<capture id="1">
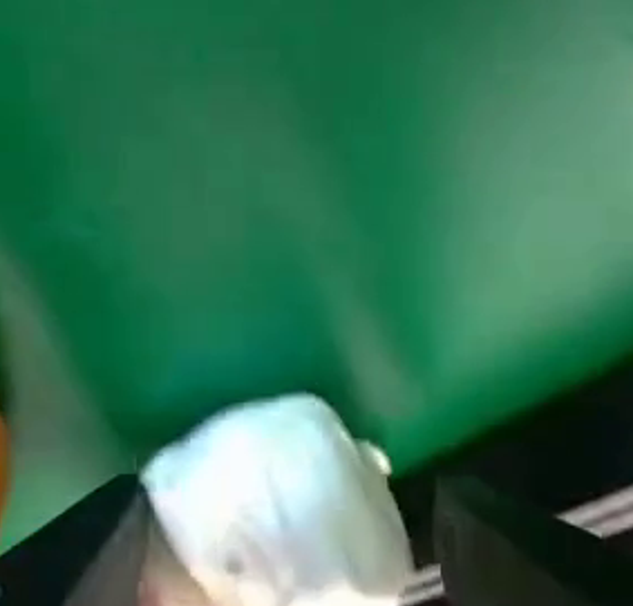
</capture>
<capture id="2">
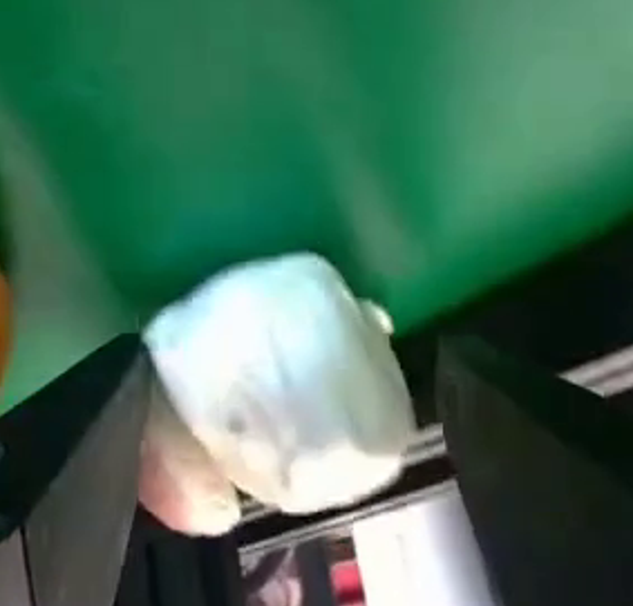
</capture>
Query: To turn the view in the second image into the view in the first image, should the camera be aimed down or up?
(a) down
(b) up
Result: (b)
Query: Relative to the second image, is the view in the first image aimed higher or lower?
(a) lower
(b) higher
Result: (b)
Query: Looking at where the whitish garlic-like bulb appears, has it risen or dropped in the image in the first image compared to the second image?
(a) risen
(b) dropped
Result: (b)
